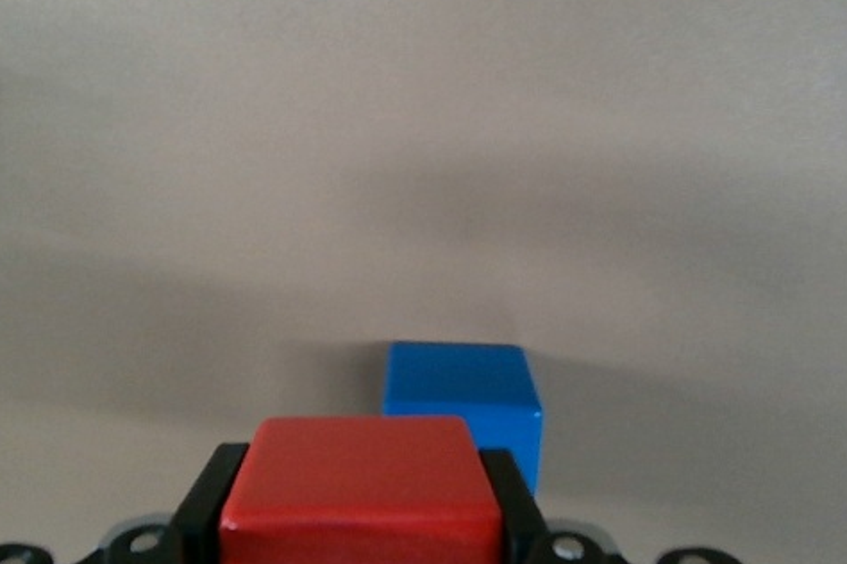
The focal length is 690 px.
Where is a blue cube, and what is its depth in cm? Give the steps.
Position in the image: (478, 382)
Edge pixels: (383, 407), (541, 420)
Apparent size = sqrt((541 - 383)^2 + (420 - 407)^2) = 159 px
True size: about 4.8 cm
Depth = focal length * true size / apparent size = 690 * 4.8 / 159 = 20.8 cm
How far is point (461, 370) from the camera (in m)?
0.234
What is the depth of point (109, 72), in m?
0.232
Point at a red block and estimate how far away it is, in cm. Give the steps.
Position in the image: (360, 529)
Edge pixels: (222, 538), (501, 538)
Apparent size = 501 - 222 = 279 px
True size: about 4.9 cm
Depth = focal length * true size / apparent size = 690 * 4.9 / 279 = 12.1 cm
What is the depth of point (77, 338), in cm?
25.6
